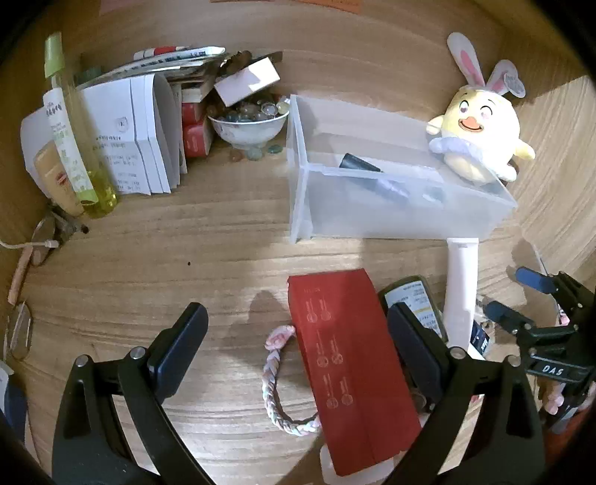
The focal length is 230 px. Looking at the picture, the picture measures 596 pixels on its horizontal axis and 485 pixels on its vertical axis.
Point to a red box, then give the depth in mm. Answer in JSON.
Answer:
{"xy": [350, 358], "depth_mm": 110}

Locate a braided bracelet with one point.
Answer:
[269, 376]

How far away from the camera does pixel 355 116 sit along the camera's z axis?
9.96 inches

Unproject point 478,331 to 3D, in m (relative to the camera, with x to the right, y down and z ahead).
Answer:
(0.161, 0.081, 0.145)

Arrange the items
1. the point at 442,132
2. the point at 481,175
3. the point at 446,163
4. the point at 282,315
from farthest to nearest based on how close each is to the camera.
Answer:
the point at 446,163 → the point at 442,132 → the point at 481,175 → the point at 282,315

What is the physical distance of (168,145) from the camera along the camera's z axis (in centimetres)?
18.8

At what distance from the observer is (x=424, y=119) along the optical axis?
0.350m

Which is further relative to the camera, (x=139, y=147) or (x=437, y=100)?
(x=437, y=100)

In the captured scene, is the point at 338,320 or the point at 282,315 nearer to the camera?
the point at 338,320

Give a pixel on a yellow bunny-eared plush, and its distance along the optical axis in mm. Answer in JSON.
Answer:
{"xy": [481, 138], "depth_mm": 241}

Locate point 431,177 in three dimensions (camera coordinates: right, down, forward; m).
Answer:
(0.206, -0.098, 0.301)

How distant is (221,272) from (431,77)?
1.465 feet

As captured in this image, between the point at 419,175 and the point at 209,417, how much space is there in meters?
0.370

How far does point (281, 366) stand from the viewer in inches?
5.23

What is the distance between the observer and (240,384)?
0.399 feet

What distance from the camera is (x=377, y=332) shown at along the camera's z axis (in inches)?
4.82

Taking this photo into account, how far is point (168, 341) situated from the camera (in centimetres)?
7.1

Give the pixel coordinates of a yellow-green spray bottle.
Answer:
(71,131)

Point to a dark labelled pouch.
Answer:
(410, 299)

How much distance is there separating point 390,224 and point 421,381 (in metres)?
0.146

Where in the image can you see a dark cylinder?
[360,164]

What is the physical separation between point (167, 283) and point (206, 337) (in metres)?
0.056

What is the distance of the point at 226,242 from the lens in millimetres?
189
